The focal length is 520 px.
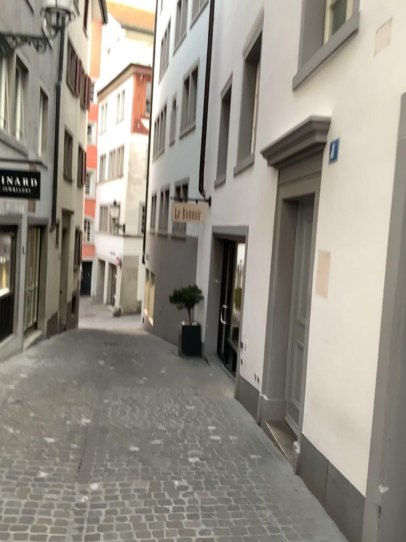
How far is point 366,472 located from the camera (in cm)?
280

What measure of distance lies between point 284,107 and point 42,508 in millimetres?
3886

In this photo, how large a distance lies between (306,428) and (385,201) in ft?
6.82

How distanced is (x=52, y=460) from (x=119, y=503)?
92 centimetres

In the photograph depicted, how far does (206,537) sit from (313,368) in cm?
148

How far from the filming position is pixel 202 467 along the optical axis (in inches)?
161

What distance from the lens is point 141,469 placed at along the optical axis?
4.00 m

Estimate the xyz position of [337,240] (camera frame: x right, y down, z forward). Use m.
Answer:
(0.91, -0.21, 3.52)

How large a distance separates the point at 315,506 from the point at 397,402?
1260mm

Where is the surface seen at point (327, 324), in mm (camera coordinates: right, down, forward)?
(874, 377, 3634)

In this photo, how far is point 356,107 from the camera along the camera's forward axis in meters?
3.25

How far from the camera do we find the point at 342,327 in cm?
335

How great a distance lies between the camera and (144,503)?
3.42 metres

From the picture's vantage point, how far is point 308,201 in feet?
14.5

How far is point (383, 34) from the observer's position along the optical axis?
9.51 feet

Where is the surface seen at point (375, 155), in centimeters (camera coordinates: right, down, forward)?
(98, -65, 293)

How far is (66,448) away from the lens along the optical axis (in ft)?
14.3
